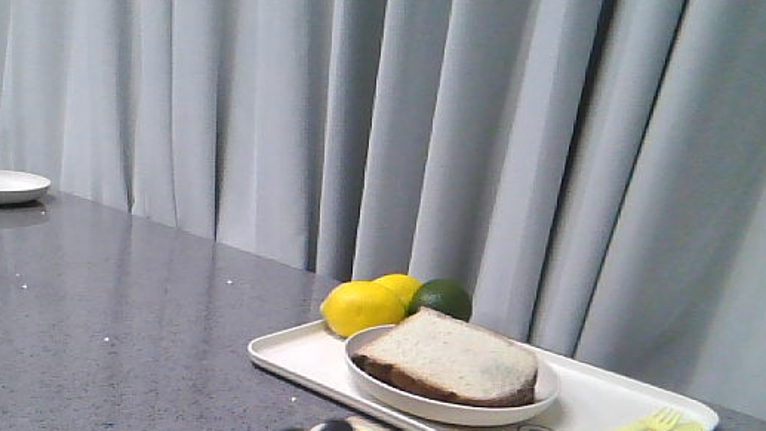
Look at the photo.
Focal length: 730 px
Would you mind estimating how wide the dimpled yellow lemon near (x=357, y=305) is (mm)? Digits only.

54

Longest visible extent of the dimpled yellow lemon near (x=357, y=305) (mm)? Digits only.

80

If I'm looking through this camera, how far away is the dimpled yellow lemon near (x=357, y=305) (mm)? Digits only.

755

